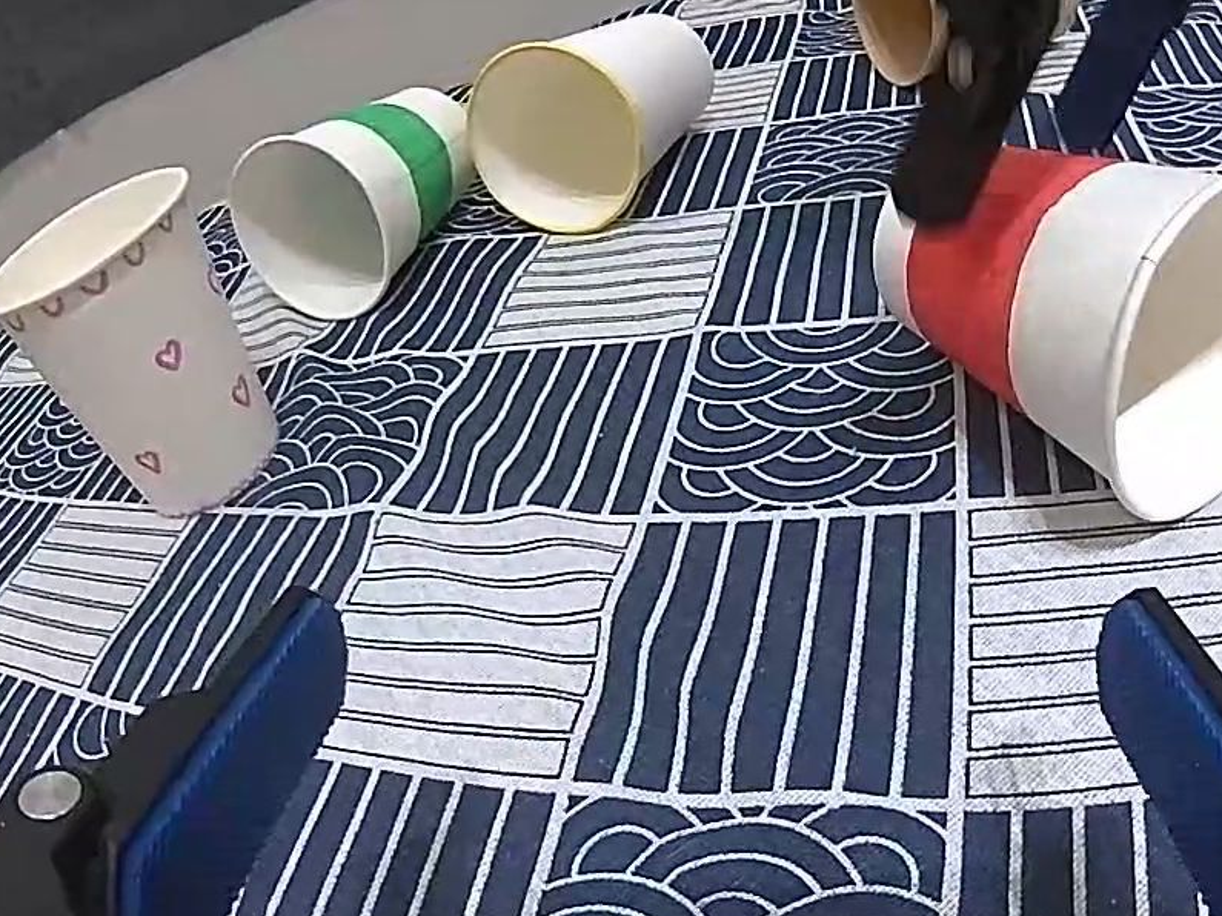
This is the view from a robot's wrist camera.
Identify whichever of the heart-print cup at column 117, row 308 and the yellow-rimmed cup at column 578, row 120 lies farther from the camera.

The yellow-rimmed cup.

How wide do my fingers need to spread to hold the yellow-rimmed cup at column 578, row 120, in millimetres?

About 94 millimetres.

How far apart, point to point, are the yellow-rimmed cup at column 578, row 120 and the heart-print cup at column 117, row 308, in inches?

About 6.9 inches.

